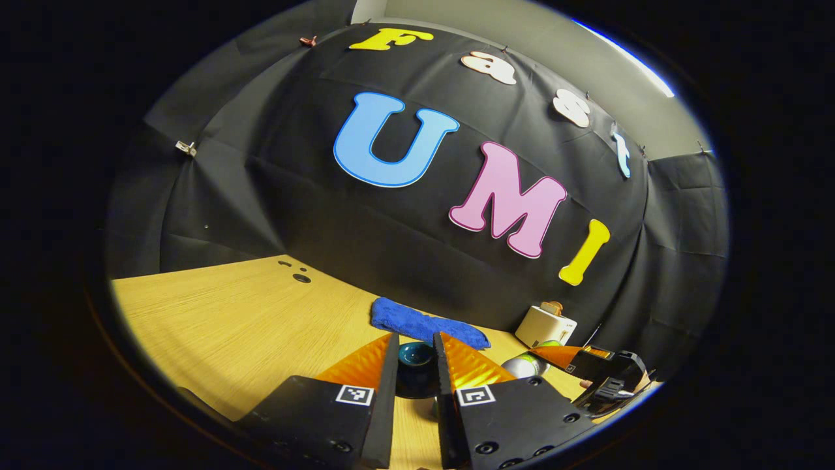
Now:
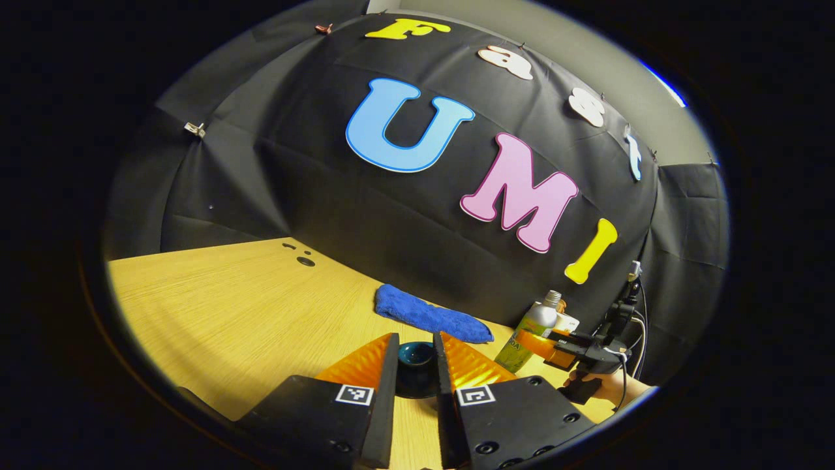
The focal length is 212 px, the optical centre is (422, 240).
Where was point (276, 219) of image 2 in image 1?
[271, 237]
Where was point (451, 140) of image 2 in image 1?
[437, 152]
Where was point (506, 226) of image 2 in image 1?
[496, 234]
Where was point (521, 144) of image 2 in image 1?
[507, 152]
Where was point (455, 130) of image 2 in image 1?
[440, 142]
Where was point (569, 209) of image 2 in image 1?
[558, 213]
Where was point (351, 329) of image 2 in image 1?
[348, 341]
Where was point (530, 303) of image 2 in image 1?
[526, 308]
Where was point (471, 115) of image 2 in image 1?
[455, 125]
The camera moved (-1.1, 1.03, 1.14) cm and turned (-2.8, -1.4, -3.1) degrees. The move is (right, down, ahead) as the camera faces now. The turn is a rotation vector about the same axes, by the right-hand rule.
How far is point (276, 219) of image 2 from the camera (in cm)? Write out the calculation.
Match in image 1: (271, 237)
Lens distortion: too large to triangulate
Estimated depth ≈ 60.1 cm
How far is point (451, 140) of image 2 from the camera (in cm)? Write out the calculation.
Match in image 1: (437, 152)
Lens distortion: too large to triangulate
Estimated depth ≈ 56.9 cm
